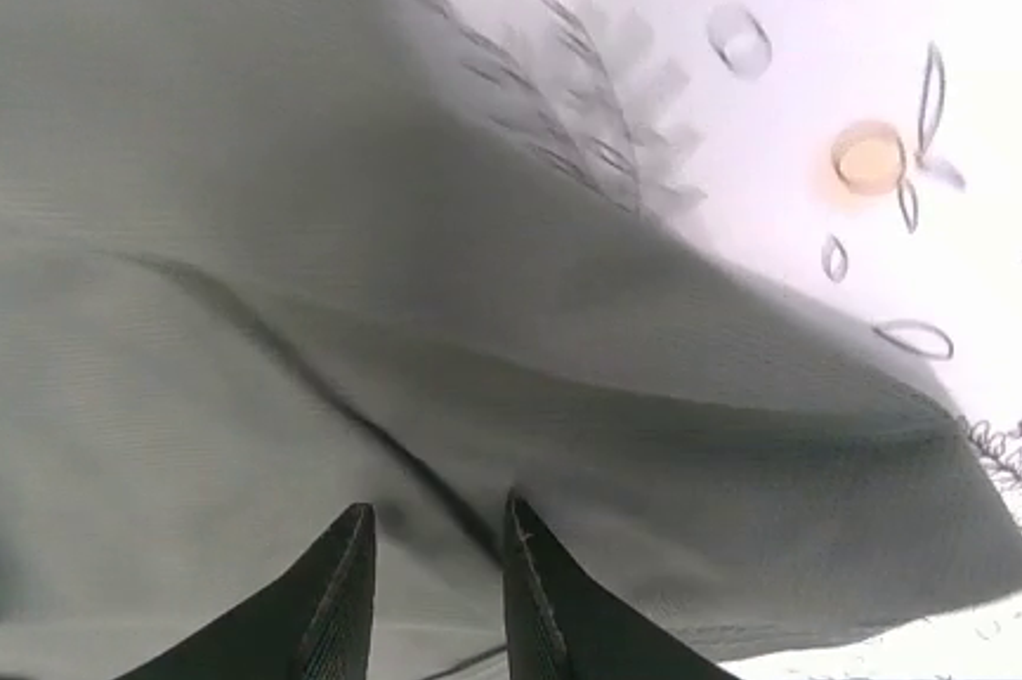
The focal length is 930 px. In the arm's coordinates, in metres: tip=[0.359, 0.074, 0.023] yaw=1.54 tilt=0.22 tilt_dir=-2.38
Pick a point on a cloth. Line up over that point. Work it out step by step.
Cloth: at (142, 190)
Going straight down, the gripper lands at: (449, 460)
Error right in the picture ≈ -0.044 m
Error up in the picture ≈ 0.048 m
Picture right, in the arm's axes = (cos(yaw), sin(yaw)) = (cos(1.54), sin(1.54)) = (0.031, 1.000)
Picture up, in the arm's axes = (-sin(yaw), cos(yaw)) = (-1.000, 0.031)
Move = error right × picture right + error up × picture up = -0.044 × (0.031, 1.000) + 0.048 × (-1.000, 0.031) = (-0.049, -0.043) m
Target = tip + move = (0.359, 0.074) + (-0.049, -0.043) = (0.310, 0.031) m
Distance to move = √((-0.049)² + (-0.043)²) = 0.065 m
Already lined up (within 0.02 m)? 0.065 ≥ 0.02, so no
